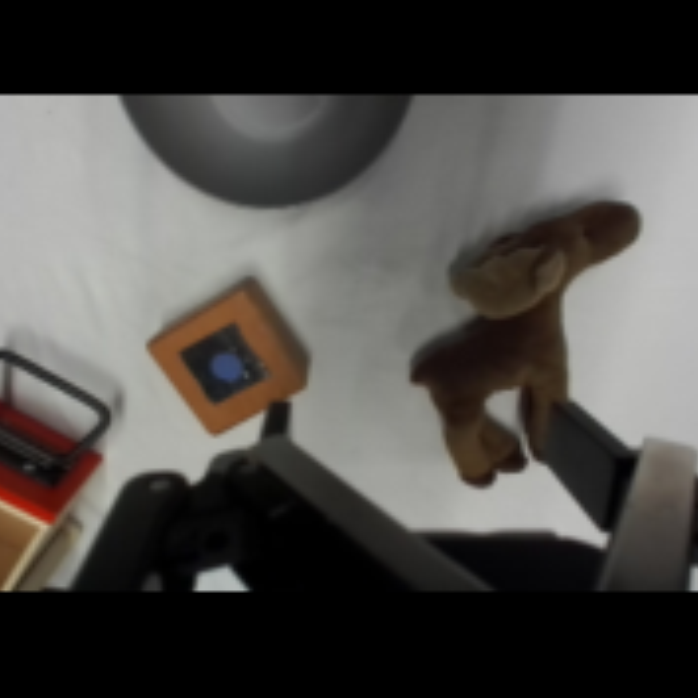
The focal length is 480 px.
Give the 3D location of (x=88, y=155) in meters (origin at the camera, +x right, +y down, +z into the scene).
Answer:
(-0.182, -0.135, 0.324)

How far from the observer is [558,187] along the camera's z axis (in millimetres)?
345

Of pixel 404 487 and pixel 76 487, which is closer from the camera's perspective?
pixel 76 487

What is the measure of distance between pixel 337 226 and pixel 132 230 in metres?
0.150

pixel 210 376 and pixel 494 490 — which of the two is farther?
pixel 494 490

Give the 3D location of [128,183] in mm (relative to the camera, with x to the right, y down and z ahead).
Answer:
(-157, -118, 331)

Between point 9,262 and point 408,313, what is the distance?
303 mm

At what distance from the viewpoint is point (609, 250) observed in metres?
0.327

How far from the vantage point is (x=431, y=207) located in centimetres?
34.5

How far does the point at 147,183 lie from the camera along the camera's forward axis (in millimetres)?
332

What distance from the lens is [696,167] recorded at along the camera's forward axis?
344 millimetres

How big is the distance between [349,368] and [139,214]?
194 millimetres

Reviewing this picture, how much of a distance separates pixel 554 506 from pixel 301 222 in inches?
12.85

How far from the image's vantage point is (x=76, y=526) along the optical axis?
0.415 meters

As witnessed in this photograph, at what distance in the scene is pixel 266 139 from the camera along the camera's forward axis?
1.054 ft

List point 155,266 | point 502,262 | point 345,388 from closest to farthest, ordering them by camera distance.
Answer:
1. point 502,262
2. point 155,266
3. point 345,388

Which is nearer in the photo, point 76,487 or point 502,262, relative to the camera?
point 502,262

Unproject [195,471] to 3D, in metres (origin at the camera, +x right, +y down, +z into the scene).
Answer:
(-0.133, 0.106, 0.406)

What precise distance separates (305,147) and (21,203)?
210 mm

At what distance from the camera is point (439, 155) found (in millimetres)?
335

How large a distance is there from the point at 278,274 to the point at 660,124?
0.282m

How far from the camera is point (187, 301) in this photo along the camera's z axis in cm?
36.0

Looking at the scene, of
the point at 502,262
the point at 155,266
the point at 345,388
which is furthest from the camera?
the point at 345,388
